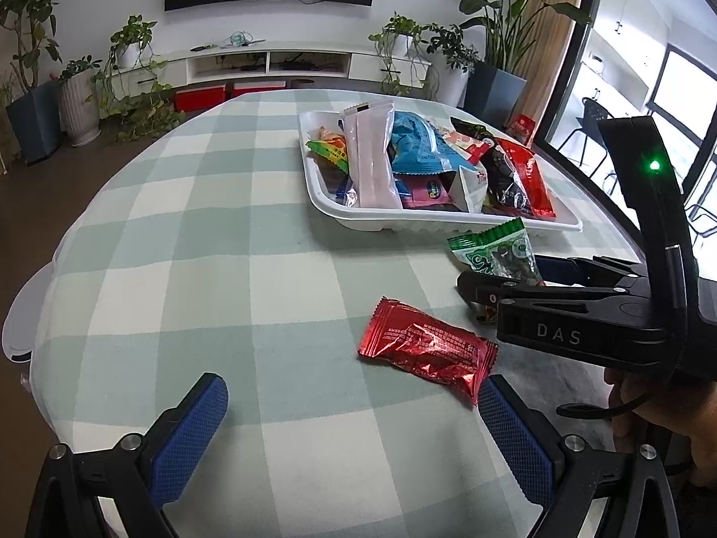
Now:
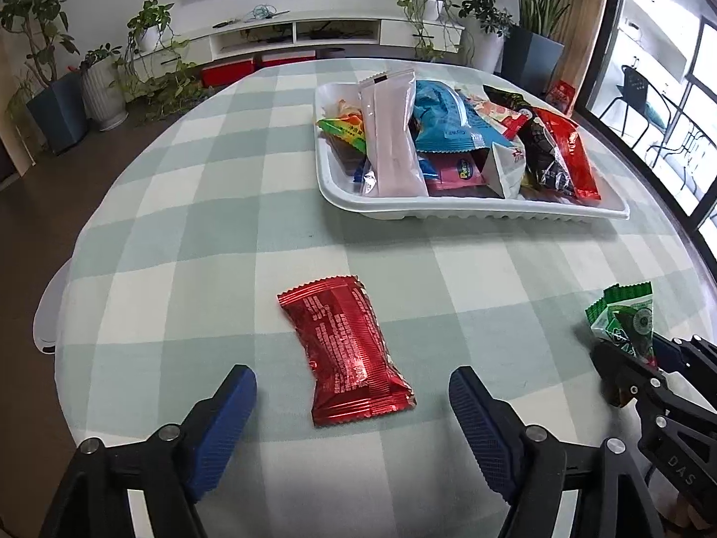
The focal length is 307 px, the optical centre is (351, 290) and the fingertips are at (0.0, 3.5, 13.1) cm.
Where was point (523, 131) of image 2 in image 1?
[485, 157]
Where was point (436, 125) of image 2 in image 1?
[410, 150]
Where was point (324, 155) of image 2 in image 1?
[313, 172]
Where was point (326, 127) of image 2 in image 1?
[314, 147]
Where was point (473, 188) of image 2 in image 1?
[441, 206]
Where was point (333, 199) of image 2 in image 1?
[323, 208]
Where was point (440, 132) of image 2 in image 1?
[413, 156]
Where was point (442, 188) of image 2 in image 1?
[414, 206]
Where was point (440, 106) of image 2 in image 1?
[414, 134]
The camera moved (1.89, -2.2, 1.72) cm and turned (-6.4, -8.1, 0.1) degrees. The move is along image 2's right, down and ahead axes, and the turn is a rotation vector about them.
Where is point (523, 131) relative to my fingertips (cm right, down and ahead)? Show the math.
Match in image 1: (485, 157)
Lens distortion: too large to triangulate
Depth ≈ 21.8 cm
Right of the camera ≈ 15.5 cm
Down from the camera ≈ -14.4 cm
From the fingertips = (right, down, depth) − fingertips = (15.5, -14.4, 21.8) − (0.0, 3.5, 13.1) = (15.5, -17.9, 8.7) cm
Between the fingers? no
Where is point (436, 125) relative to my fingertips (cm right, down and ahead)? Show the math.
Match in image 1: (410, 150)
Lens distortion: too large to triangulate
Depth ≈ 19.1 cm
Right of the camera ≈ 6.1 cm
Down from the camera ≈ -11.8 cm
From the fingertips = (right, down, depth) − fingertips = (6.1, -11.8, 19.1) − (0.0, 3.5, 13.1) = (6.1, -15.3, 6.0) cm
Between the fingers? no
